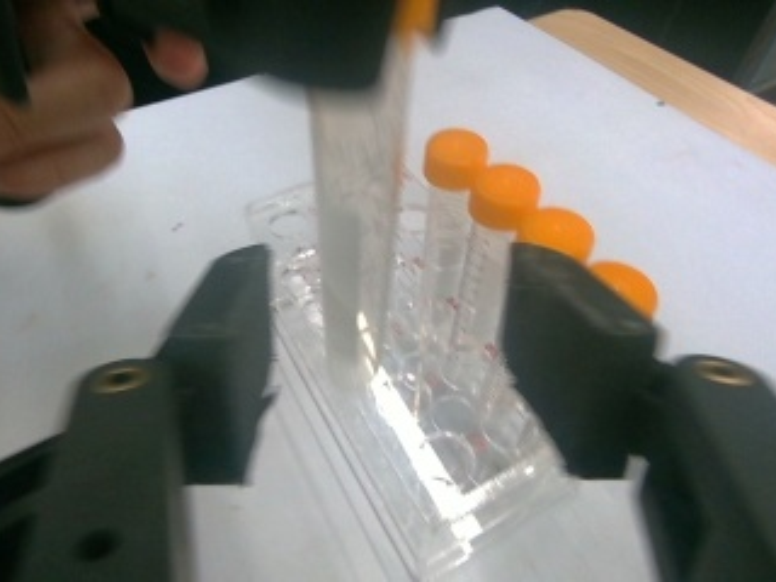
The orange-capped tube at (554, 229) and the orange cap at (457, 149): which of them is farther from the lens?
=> the orange cap
